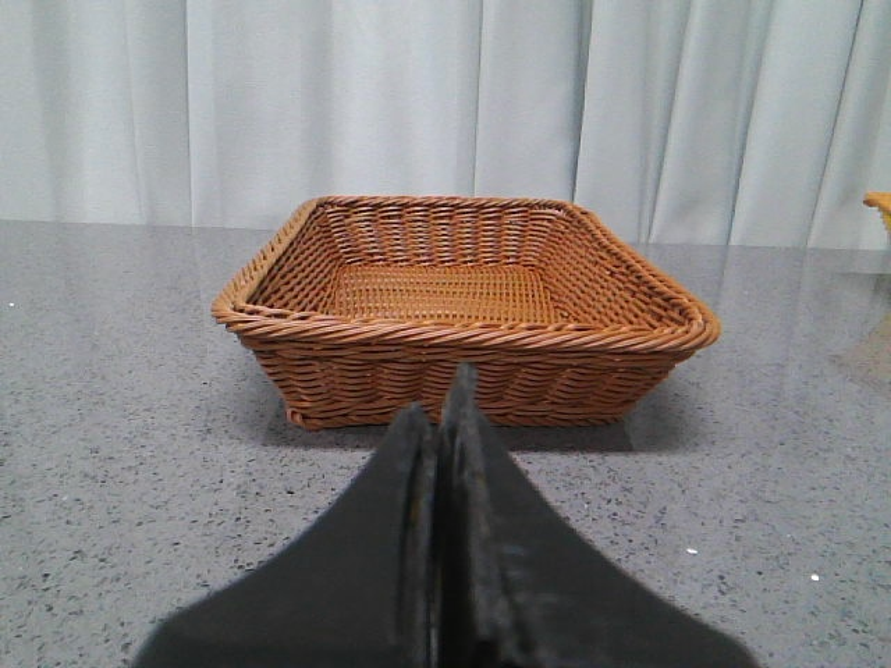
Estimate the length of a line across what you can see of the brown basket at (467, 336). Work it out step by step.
Physical span: about 24.0 cm
Edge pixels: (213, 314), (706, 307)
Apparent span = sqrt((706 - 213)^2 + (314 - 307)^2) = 493 px
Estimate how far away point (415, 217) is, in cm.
61.6
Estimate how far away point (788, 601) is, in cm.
24.4
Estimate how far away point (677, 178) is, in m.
0.787
